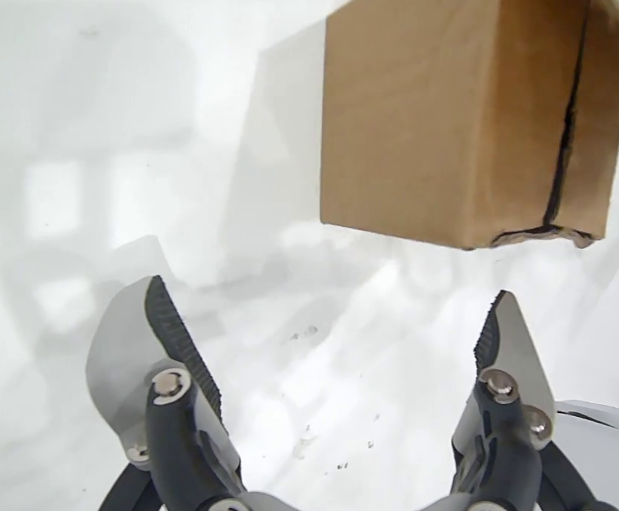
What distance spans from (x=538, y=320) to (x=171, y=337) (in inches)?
11.22

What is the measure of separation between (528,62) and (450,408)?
0.218 meters

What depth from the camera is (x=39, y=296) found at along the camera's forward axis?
0.390 feet

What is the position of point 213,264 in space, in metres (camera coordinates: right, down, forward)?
(-0.037, 0.004, 0.142)

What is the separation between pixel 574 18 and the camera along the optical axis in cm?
9.2

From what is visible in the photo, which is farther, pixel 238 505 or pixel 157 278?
pixel 157 278

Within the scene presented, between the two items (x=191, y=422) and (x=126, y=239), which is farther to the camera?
(x=126, y=239)

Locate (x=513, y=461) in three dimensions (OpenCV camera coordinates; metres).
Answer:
(0.043, 0.044, 0.066)

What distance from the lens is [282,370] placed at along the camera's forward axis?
164mm

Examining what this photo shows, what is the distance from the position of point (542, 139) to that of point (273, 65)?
0.321 feet

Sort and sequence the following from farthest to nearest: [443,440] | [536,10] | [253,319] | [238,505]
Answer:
[443,440]
[253,319]
[536,10]
[238,505]

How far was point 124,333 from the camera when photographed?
0.280 feet

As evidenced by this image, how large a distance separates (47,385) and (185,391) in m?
0.078

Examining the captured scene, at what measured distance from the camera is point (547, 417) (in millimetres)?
74

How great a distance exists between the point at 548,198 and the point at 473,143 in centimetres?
3.2

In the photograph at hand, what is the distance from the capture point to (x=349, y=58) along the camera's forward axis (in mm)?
133

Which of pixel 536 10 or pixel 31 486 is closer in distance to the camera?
pixel 536 10

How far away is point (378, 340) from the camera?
0.188m

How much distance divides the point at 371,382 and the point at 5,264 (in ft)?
0.533

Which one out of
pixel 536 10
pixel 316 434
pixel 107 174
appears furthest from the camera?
pixel 316 434

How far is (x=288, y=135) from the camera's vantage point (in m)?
0.147

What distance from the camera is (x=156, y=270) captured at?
0.133 meters

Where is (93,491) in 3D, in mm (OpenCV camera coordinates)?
(-84, 90, 134)
